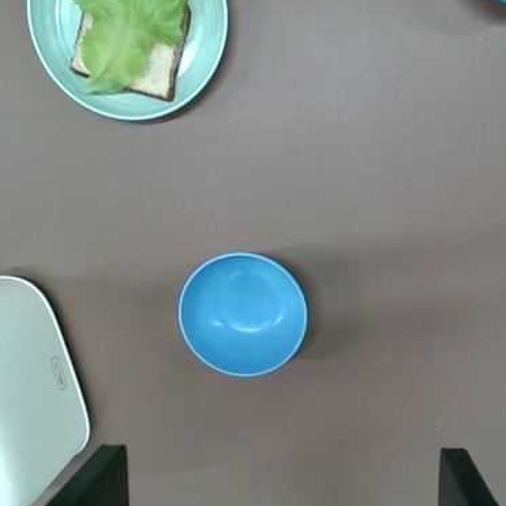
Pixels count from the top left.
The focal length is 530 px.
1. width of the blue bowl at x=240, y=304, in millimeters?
136 millimetres
